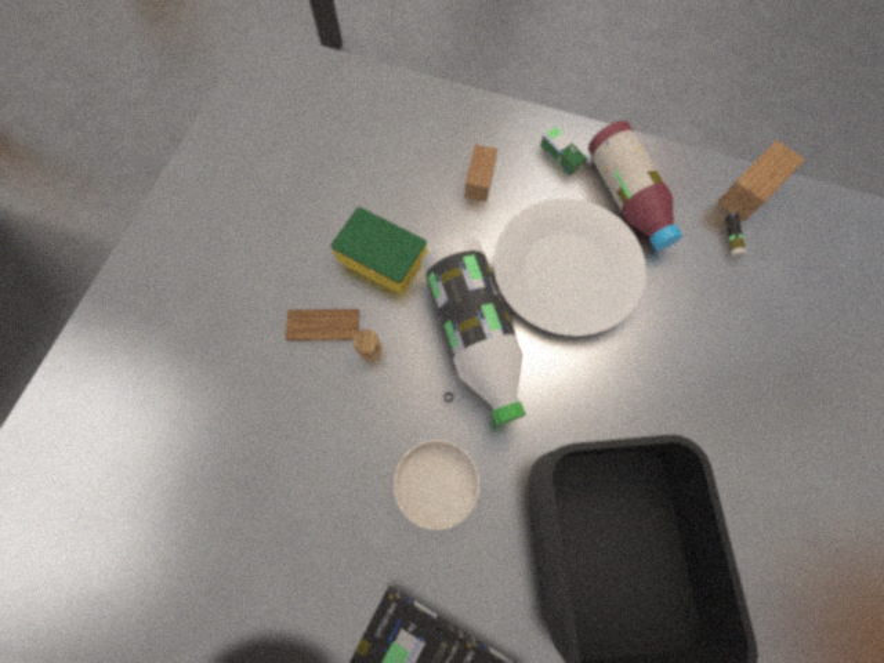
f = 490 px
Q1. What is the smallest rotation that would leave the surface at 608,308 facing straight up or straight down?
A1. 26°.

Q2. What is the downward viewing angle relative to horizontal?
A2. 71°.

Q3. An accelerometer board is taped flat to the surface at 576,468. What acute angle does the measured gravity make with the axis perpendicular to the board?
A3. 0°.

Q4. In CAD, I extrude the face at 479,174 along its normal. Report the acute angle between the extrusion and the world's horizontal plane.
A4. 90°.

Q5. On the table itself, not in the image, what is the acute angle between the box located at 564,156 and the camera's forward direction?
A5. 36°.

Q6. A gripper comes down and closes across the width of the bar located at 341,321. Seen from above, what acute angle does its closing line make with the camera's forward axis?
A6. 1°.

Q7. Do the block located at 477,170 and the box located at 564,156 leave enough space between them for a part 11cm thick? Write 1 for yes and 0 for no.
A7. 0

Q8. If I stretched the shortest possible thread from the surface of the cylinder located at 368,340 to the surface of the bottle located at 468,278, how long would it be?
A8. 7cm.

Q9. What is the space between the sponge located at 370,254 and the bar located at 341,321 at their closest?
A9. 4cm.

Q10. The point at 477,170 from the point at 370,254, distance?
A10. 16cm.

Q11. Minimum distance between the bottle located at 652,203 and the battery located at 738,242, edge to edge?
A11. 7cm.

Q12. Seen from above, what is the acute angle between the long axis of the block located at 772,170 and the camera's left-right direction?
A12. 44°.

